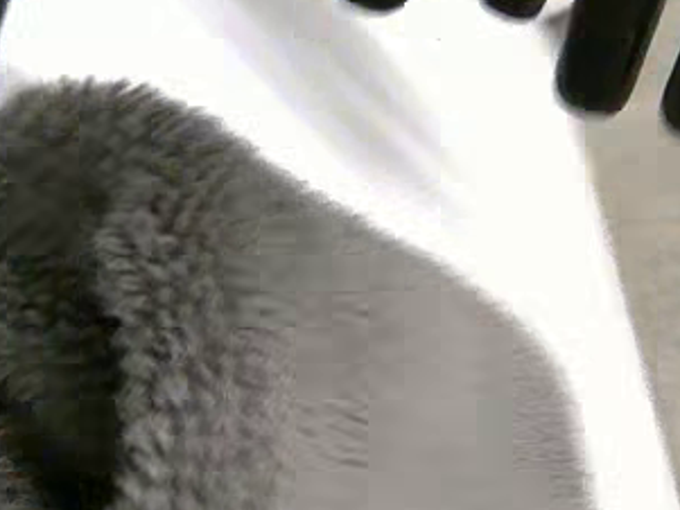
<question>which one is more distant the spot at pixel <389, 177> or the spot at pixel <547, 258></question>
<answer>The spot at pixel <547, 258>.</answer>
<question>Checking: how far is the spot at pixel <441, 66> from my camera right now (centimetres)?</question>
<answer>That's 57.9 centimeters.</answer>
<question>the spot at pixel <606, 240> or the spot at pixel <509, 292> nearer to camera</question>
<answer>The spot at pixel <509, 292> is the nearer one.</answer>
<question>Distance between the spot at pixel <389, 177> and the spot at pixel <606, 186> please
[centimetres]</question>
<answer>Around 36.7 centimeters.</answer>
